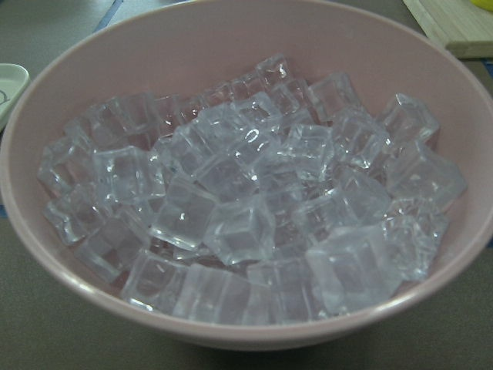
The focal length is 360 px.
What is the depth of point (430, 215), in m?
0.14
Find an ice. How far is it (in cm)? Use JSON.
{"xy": [240, 230], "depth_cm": 15.4}
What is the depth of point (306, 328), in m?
0.09
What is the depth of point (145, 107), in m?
0.20
